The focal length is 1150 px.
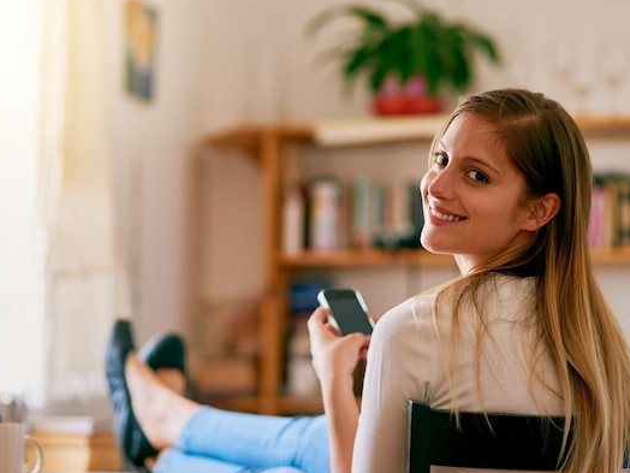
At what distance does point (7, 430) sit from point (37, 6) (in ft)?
6.35

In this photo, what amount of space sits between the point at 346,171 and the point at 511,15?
0.83 m

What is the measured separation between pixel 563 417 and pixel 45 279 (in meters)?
2.00

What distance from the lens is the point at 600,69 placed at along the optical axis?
397 centimetres

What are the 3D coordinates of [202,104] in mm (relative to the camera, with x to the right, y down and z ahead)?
(-425, -500, 4328)

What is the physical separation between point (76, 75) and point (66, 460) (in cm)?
124

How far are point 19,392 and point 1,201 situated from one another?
508 millimetres

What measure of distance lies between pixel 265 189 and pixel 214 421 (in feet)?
7.04

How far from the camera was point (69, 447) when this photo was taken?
2439 millimetres

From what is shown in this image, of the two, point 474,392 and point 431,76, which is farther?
point 431,76

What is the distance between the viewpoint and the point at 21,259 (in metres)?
3.04

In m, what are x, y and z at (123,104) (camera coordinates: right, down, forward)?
(-0.64, -0.44, 3.84)

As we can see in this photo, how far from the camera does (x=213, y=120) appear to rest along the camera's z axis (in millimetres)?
4324

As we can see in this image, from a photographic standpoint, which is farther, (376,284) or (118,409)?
(376,284)

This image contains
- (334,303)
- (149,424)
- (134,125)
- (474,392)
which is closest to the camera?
(474,392)

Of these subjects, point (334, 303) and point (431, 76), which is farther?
point (431, 76)

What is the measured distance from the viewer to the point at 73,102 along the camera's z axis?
125 inches

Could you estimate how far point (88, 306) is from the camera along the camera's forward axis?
10.6ft

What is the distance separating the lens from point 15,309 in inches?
118

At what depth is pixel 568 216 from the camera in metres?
1.47

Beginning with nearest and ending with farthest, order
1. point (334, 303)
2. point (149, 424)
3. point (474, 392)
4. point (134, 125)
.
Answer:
point (474, 392) → point (334, 303) → point (149, 424) → point (134, 125)

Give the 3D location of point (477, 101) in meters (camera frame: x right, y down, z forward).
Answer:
(0.21, -0.18, 1.50)

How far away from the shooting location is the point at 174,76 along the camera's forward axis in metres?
4.17
